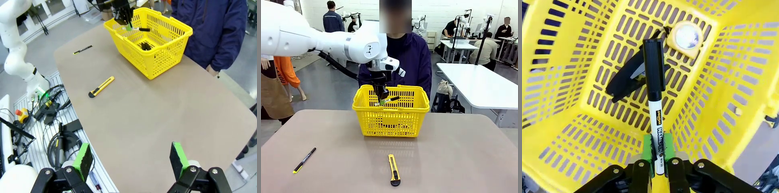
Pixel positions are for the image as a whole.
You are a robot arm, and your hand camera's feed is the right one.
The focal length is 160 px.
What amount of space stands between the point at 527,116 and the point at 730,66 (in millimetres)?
292

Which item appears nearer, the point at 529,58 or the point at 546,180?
the point at 529,58

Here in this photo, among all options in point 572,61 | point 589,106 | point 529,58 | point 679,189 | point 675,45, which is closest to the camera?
point 679,189

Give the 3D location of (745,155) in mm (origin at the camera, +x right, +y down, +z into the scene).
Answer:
(245, 151, 350)

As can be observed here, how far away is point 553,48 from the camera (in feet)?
0.580

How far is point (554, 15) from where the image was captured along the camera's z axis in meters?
0.148

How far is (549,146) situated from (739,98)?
27.4cm

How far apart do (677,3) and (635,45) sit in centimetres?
11.4

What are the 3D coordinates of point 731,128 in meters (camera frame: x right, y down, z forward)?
(0.087, 0.033, 0.156)

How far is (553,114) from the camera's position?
0.821ft

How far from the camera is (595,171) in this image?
221 millimetres

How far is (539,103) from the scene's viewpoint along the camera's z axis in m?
0.199

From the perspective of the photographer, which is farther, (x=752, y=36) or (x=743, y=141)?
(x=752, y=36)

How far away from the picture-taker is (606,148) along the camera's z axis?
27.1 cm

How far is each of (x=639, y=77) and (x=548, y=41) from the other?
0.556ft

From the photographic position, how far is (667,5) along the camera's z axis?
27.4 cm

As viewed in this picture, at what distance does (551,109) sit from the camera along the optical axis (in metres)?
0.238
